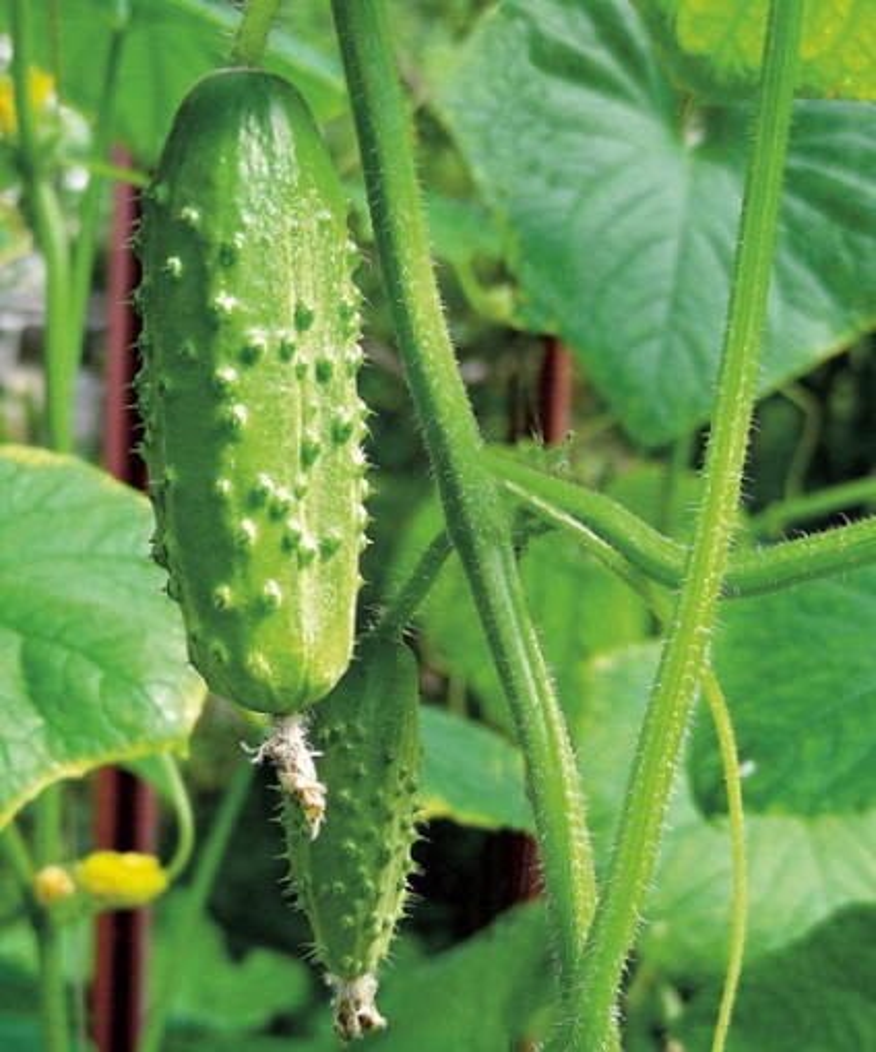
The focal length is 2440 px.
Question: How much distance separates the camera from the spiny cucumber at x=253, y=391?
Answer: 15.4 inches.

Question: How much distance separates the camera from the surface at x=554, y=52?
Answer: 24.6 inches.

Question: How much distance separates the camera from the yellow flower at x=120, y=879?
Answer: 22.2 inches.

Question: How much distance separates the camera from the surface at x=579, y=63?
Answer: 24.8 inches.

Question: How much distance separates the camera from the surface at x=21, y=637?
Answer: 19.3 inches.

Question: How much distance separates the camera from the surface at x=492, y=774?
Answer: 27.1 inches.

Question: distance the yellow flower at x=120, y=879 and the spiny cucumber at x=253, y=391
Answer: 8.1 inches.

